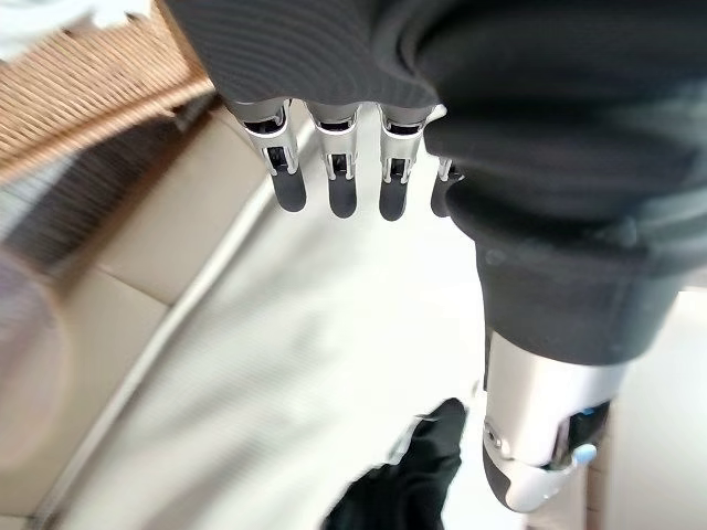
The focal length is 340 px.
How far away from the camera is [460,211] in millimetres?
64

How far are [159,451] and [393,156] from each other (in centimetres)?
32.6

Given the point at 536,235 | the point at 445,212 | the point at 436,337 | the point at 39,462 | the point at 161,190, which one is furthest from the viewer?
the point at 436,337

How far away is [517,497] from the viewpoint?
8.5cm

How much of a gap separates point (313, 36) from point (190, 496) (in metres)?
0.356

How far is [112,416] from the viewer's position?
0.332 metres

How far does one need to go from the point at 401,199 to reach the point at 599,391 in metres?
0.123

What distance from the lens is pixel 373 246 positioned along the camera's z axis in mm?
403

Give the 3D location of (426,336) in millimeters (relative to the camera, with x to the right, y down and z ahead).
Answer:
(81, 67, 453)

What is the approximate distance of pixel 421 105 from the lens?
79 mm

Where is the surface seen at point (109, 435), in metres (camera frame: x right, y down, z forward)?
(-0.237, 0.140, 0.321)

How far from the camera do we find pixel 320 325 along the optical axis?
1.190 ft

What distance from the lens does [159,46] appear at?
1.344ft

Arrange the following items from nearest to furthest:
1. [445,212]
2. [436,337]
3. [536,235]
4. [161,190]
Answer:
[536,235] → [445,212] → [161,190] → [436,337]

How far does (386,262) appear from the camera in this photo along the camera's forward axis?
1.327 feet

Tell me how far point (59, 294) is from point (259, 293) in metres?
0.187

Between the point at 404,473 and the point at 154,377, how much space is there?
26.8 centimetres

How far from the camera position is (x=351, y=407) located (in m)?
0.359

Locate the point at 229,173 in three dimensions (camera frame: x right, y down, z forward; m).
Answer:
(-0.162, -0.132, 0.412)

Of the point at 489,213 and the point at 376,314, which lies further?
the point at 376,314

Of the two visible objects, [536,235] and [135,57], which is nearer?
[536,235]

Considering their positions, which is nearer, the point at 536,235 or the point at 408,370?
the point at 536,235

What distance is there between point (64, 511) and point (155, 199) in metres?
0.300
